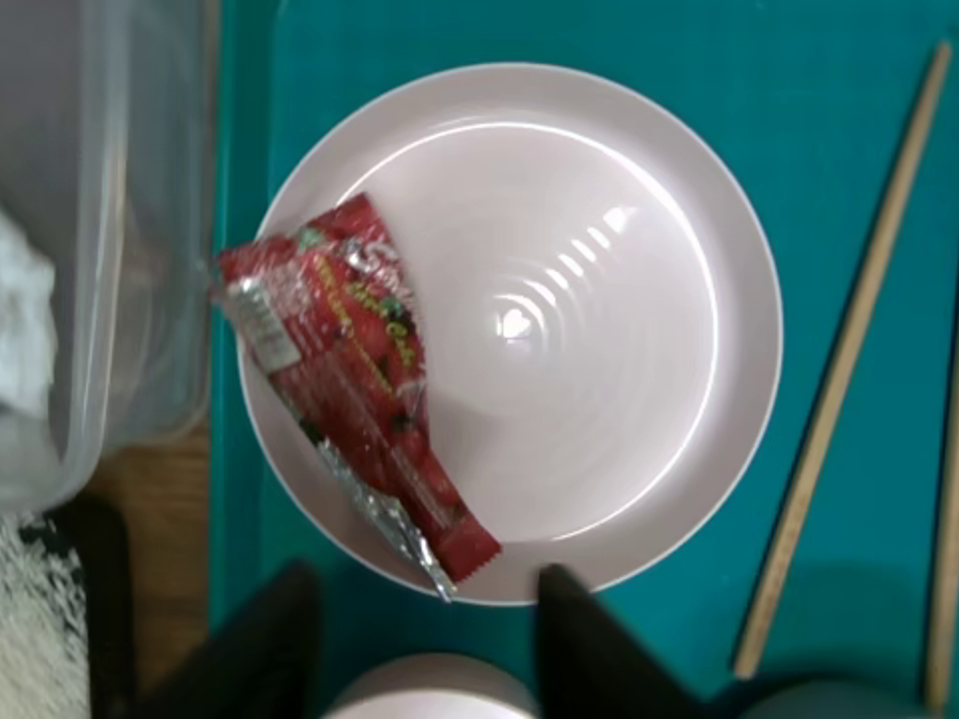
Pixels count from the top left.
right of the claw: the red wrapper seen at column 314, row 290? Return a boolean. false
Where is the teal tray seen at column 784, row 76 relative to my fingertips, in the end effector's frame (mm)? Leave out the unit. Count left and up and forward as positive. -130, 62, 187
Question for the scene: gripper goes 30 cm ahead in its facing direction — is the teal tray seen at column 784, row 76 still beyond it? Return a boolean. false
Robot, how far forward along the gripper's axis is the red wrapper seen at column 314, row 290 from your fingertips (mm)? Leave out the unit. 123
